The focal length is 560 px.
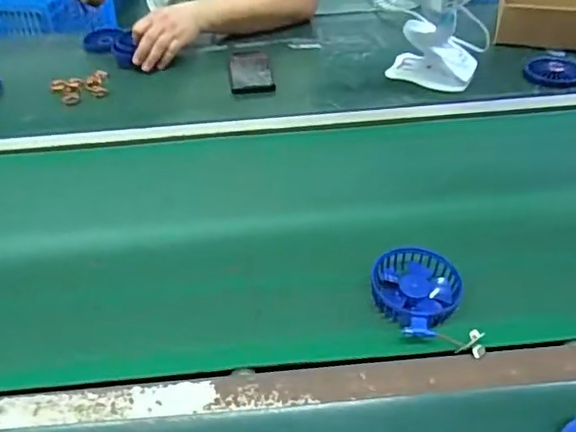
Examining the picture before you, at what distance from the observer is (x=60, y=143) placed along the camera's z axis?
2.675 feet

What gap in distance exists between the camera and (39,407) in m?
0.495

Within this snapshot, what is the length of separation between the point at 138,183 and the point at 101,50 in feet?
1.412

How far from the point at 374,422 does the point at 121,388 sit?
0.760ft

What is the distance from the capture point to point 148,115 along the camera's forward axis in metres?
0.873

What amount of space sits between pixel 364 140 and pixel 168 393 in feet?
1.671

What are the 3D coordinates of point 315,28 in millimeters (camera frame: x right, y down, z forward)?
(54, -372, 1109)

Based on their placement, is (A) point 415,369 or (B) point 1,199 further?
(B) point 1,199

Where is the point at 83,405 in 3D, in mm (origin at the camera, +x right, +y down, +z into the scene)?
(-187, 173, 498)

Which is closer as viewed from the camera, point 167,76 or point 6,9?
point 167,76

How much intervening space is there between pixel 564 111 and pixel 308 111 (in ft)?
1.292

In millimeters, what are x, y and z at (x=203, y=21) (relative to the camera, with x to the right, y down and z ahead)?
(-156, -358, 1016)

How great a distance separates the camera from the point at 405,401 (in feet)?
1.636

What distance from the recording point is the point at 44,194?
73.0 centimetres

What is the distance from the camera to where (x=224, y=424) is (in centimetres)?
48.7

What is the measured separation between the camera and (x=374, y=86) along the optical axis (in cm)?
93.0

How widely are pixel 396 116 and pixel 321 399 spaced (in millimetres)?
509

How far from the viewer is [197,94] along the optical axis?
35.95 inches

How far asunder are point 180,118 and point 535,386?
23.87 inches

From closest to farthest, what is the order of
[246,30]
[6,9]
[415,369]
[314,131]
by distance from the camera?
[415,369] → [314,131] → [246,30] → [6,9]

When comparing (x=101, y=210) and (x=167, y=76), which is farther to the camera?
(x=167, y=76)

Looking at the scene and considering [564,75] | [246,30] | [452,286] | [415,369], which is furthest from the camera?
[246,30]

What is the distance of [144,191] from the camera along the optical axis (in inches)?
29.00
